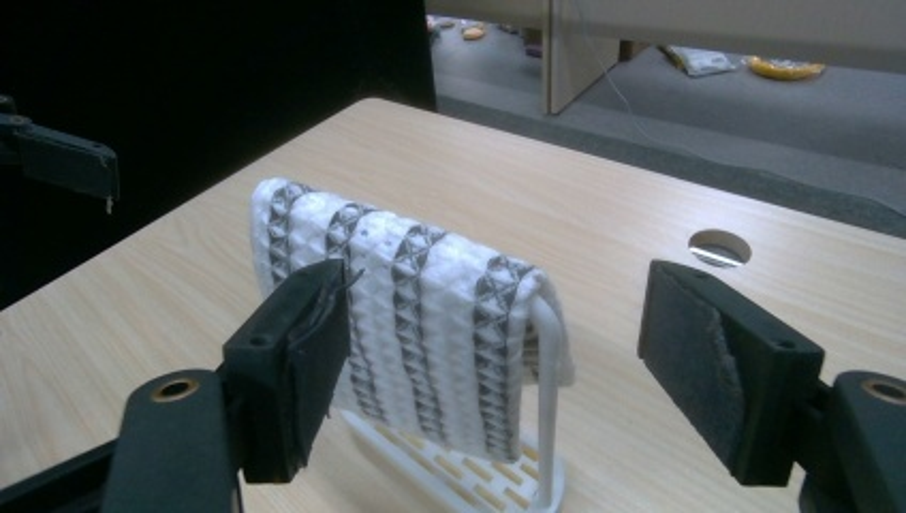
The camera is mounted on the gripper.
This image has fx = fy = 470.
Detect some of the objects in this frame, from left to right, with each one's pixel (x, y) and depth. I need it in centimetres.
- white patterned towel: [445, 343]; 17.1 cm
- white towel rack: [537, 479]; 27.7 cm

